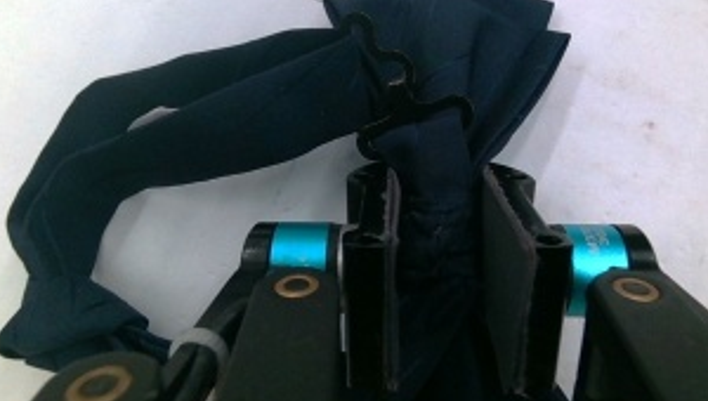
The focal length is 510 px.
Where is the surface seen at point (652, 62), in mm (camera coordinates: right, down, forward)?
(69, -32, 112)

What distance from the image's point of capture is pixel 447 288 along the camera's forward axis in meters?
0.090

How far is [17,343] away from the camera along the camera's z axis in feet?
0.307

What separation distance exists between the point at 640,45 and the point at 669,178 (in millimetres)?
31

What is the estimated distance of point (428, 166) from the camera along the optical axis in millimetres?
90

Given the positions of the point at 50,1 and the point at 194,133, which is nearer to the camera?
the point at 194,133

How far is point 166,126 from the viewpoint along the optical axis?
9.0 centimetres

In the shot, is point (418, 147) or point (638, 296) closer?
point (638, 296)

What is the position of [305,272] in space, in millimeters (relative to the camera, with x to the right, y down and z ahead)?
(-7, 10, 72)

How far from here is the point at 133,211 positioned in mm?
119

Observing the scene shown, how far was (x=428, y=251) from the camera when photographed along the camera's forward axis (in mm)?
90

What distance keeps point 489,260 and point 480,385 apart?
22 millimetres

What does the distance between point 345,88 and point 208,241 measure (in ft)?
0.159

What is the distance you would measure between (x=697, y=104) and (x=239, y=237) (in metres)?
0.108

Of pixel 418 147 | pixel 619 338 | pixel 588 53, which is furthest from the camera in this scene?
pixel 588 53

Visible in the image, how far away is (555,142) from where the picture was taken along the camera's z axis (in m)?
0.112

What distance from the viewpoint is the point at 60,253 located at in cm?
9.5
